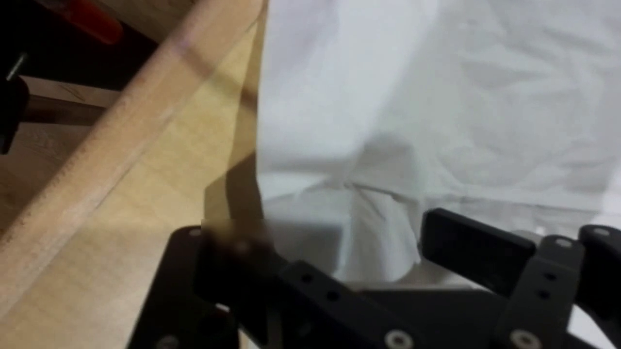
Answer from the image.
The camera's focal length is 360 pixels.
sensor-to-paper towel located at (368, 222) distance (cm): 14.6
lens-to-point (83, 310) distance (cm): 14.5
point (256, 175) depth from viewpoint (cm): 14.3
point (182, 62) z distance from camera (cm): 13.4
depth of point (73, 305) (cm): 14.4
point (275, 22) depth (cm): 13.4
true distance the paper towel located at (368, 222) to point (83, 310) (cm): 12.2
